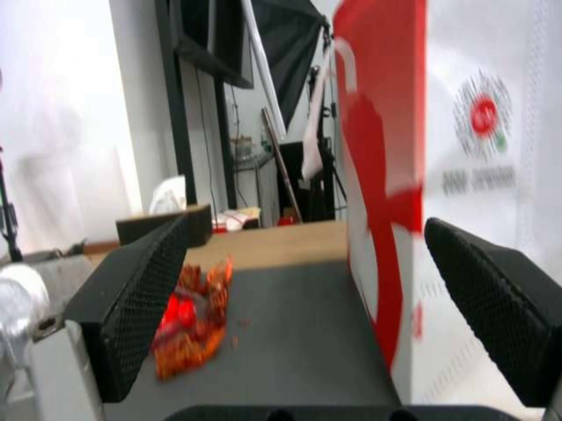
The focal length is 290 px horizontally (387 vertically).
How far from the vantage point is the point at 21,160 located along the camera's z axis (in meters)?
0.865

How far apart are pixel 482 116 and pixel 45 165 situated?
1.099 m

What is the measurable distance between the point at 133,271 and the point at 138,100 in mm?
926

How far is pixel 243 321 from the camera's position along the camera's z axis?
423 mm

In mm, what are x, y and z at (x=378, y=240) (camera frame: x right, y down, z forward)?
(94, 22, 273)

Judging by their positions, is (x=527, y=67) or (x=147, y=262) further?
(x=527, y=67)

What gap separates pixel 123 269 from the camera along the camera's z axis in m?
0.082

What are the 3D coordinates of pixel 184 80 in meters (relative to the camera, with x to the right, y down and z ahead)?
(-0.365, -0.364, 1.050)

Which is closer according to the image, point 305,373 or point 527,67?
point 527,67

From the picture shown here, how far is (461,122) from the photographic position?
198 mm

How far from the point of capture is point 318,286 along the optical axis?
48.3cm

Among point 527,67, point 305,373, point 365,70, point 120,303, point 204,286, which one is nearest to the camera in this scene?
point 120,303

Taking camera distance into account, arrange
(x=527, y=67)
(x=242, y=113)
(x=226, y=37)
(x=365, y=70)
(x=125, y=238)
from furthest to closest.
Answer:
(x=242, y=113), (x=226, y=37), (x=125, y=238), (x=365, y=70), (x=527, y=67)

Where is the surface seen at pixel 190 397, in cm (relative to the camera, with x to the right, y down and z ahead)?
(-10.0, 15.5, 30.7)

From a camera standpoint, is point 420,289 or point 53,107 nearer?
point 420,289

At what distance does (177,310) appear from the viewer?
16.56 inches

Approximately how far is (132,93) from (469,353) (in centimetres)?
93.3

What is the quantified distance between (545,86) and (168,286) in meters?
0.262

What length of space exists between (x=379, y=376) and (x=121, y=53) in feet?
2.933

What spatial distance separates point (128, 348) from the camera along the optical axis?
7.5 cm

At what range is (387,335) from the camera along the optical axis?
0.274 metres

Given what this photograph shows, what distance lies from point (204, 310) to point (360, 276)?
234mm

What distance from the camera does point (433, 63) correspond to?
191 millimetres
